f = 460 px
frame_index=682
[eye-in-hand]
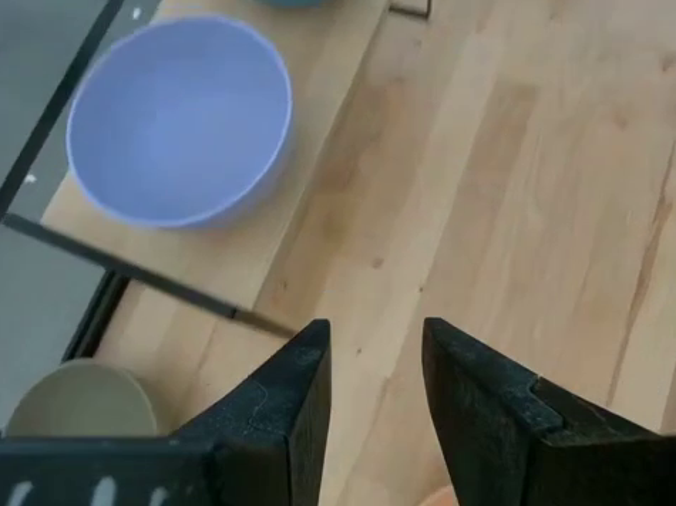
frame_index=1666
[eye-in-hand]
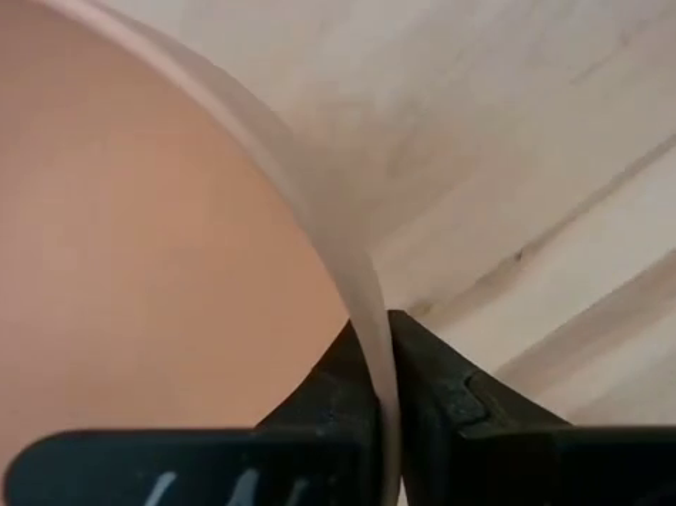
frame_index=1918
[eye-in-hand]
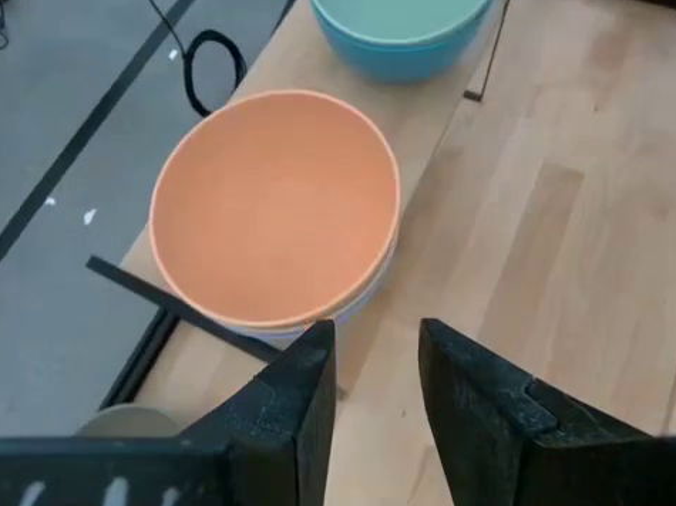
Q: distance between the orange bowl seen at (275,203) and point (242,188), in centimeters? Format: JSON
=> {"result_cm": 2.4}
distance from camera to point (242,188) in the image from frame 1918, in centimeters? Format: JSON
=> {"result_cm": 31.4}
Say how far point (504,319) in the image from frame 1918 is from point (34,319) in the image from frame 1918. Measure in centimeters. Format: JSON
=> {"result_cm": 150.8}
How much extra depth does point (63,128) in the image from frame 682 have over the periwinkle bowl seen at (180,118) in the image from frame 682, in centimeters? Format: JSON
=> {"result_cm": 127.7}
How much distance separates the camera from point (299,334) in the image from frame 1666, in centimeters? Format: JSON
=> {"result_cm": 12.4}
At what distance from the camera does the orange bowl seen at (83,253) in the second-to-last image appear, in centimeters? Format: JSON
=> {"result_cm": 13.4}
